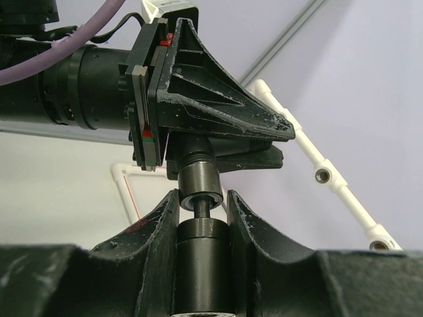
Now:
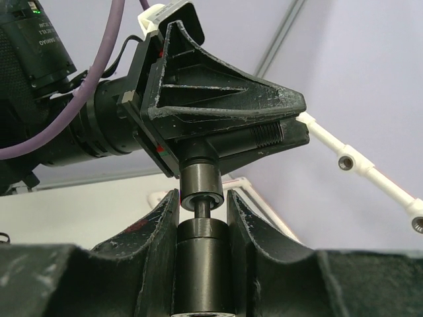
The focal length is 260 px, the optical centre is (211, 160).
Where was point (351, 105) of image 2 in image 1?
[335, 123]
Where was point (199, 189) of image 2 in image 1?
moved
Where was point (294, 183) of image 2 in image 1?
[262, 186]
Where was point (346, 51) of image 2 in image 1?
[342, 71]
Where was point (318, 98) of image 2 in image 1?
[305, 109]
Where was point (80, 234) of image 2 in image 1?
[27, 189]
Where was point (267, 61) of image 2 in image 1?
[265, 60]
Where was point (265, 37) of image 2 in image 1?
[269, 35]
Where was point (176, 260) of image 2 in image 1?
on the gripper
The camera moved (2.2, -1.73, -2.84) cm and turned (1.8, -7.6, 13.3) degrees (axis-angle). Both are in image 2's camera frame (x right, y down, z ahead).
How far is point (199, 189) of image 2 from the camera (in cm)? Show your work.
Match in image 1: it moved, so can't triangulate
Estimated depth ≈ 12.7 cm
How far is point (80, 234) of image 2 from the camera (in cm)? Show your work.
Match in image 1: (27, 189)
Lens distortion: small
Without the rotation = (27, 189) rotated by (-1.8, 7.6, -13.3) degrees = (85, 230)
Shift in x = 85 - 80 = 5 px, too small to triangulate
Estimated depth ≈ 56.7 cm
